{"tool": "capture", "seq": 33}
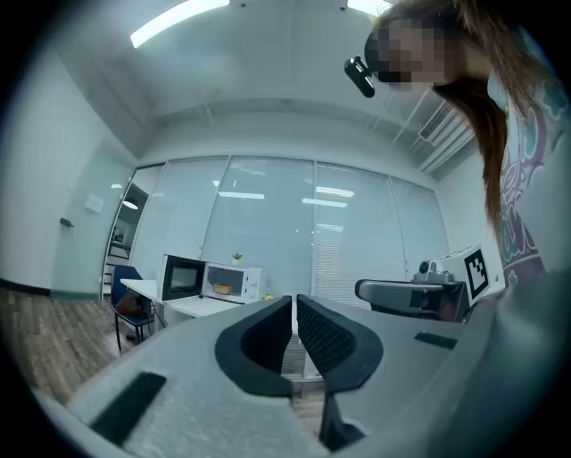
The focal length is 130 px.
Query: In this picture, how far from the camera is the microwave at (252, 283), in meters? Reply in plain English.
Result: That's 0.79 meters.
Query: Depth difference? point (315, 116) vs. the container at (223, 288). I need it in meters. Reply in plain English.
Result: About 1.05 meters further away.
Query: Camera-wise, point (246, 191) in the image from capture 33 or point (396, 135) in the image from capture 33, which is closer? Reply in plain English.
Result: That would be point (246, 191) in the image from capture 33.
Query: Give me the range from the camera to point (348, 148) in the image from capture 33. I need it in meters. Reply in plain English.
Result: Its depth is about 1.63 meters.
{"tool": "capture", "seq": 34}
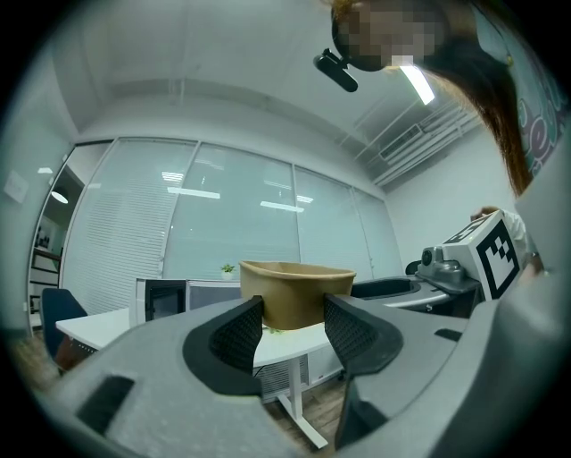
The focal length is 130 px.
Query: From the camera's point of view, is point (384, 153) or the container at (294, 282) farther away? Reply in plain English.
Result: I'd go with point (384, 153).
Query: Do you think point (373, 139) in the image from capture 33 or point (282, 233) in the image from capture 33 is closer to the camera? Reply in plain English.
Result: Point (282, 233) in the image from capture 33 is closer.
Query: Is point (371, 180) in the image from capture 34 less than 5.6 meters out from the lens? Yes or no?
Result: Yes
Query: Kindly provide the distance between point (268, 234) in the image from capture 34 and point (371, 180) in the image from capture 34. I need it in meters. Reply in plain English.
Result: That's roughly 2.49 meters.
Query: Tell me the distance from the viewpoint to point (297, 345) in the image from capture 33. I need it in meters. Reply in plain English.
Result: Depth: 0.96 meters.
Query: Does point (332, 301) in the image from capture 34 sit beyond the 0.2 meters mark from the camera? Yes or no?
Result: No
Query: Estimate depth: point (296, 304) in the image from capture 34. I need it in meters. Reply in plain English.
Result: Roughly 0.09 meters.
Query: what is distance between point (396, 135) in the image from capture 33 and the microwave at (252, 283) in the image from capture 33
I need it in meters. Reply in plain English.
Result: Estimated: 3.05 meters.
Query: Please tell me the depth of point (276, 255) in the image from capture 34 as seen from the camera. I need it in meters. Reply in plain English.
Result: Roughly 1.08 meters from the viewpoint.
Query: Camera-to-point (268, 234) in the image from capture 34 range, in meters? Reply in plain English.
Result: Point (268, 234) in the image from capture 34 sits about 1.11 meters away.
